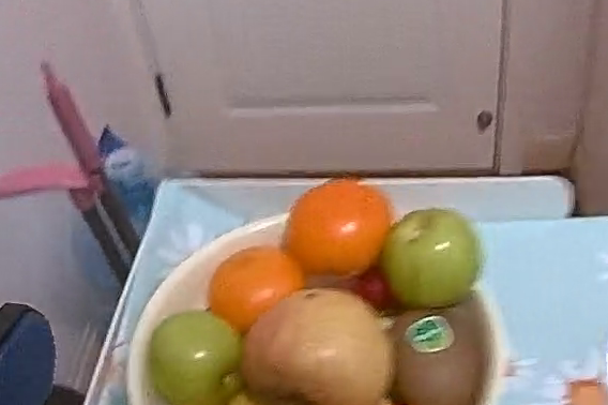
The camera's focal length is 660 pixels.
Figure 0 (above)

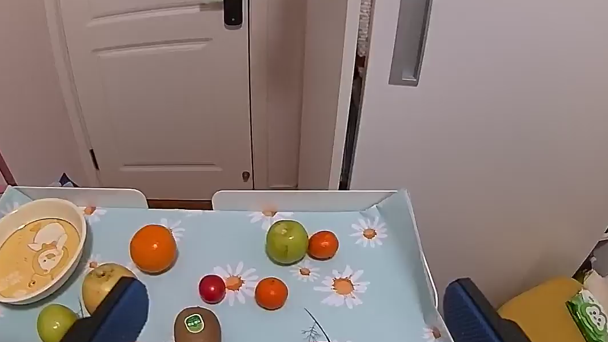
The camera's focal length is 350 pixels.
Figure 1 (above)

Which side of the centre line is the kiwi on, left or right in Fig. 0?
right
